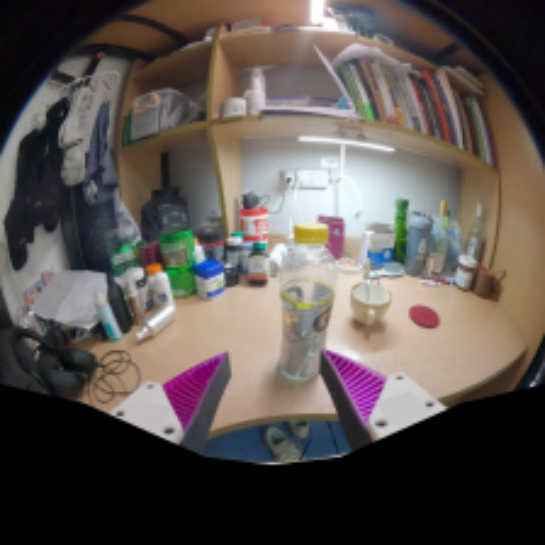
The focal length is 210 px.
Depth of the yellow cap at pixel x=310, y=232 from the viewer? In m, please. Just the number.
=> 0.23
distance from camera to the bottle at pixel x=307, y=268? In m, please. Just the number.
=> 0.23
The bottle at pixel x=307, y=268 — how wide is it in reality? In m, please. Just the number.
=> 0.06
